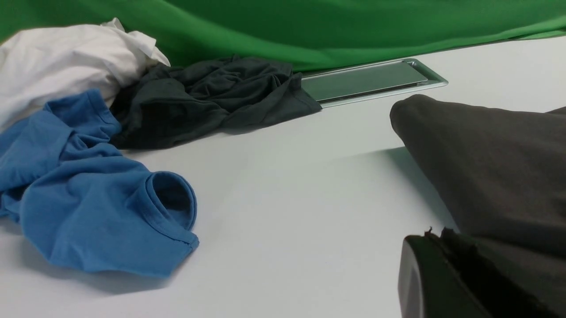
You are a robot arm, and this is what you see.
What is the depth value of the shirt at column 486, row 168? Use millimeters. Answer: 324 millimeters
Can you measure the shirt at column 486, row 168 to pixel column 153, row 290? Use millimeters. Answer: 282 millimeters
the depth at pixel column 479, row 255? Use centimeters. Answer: 10.2 centimeters
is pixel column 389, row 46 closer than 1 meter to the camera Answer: yes
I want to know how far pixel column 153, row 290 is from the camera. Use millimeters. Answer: 313 millimeters
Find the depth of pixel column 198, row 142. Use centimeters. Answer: 49.9 centimeters
